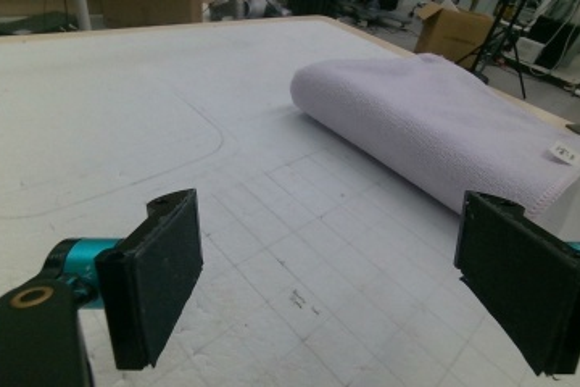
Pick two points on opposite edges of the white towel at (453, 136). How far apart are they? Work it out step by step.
Actual size ≈ 18.4 cm
Opposite edges: (306, 67), (564, 188)
Apparent size = √((564 − 306)² + (188 − 67)²) = 285 px
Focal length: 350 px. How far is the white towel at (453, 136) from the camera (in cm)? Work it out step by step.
Distance = focal length × actual size ÷ apparent size = 350 × 18.4 ÷ 285 = 22.6 cm
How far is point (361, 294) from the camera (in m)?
0.17
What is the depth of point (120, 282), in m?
0.06
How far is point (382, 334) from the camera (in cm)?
15.3
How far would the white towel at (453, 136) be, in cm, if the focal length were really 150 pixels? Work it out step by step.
Distance = focal length × actual size ÷ apparent size = 150 × 18.4 ÷ 285 = 9.7 cm
